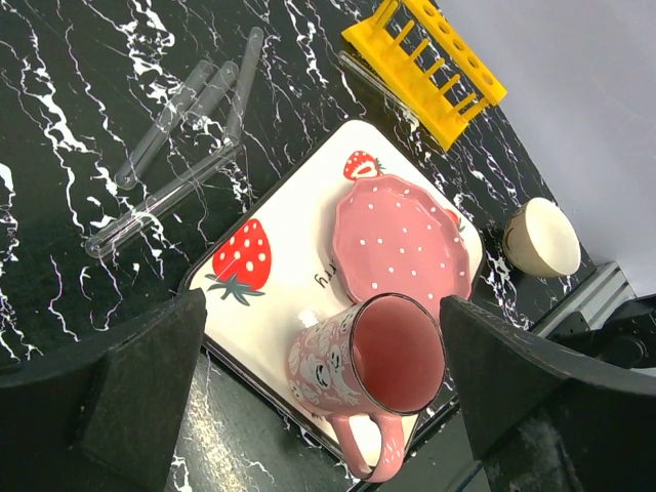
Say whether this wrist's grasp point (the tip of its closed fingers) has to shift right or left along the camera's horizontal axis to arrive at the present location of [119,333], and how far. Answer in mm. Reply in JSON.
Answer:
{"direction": "left", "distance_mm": 50}

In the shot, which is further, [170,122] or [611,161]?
[611,161]

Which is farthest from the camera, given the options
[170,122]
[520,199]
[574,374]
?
[520,199]

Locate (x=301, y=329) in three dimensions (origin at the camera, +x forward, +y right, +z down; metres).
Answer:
(0.387, -0.027, 0.077)

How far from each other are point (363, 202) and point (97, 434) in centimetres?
41.4

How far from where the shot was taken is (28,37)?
0.363m

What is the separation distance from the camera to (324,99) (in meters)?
0.524

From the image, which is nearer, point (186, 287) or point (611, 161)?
point (186, 287)

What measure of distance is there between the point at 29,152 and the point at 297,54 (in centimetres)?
34.1

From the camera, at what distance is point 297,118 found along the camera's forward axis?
0.489m

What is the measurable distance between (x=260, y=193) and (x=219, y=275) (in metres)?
0.106

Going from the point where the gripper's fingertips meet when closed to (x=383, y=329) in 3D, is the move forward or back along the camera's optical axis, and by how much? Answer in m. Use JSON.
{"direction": "forward", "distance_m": 0.181}

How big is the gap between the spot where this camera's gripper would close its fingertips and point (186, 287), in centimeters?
22.3

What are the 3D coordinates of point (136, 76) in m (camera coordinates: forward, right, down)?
(0.403, -0.196, -0.177)

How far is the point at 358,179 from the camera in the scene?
1.510 ft

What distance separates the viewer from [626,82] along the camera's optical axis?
0.658 meters

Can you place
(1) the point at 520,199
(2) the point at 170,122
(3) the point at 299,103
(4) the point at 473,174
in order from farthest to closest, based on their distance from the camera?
(1) the point at 520,199, (4) the point at 473,174, (3) the point at 299,103, (2) the point at 170,122

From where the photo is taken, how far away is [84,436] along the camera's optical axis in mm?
73

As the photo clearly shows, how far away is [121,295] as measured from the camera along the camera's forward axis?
1.063 feet

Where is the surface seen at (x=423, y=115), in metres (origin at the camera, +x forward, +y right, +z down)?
(0.602, 0.143, -0.203)

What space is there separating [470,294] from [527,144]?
0.414 m

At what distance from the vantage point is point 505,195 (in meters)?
0.653

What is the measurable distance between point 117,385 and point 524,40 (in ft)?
2.928

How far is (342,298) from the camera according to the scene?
1.388 feet

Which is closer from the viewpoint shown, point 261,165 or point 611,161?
point 261,165

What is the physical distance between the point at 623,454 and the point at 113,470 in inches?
3.75

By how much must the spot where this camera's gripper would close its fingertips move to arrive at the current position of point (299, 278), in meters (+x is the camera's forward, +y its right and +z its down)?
(0.258, -0.028, 0.010)
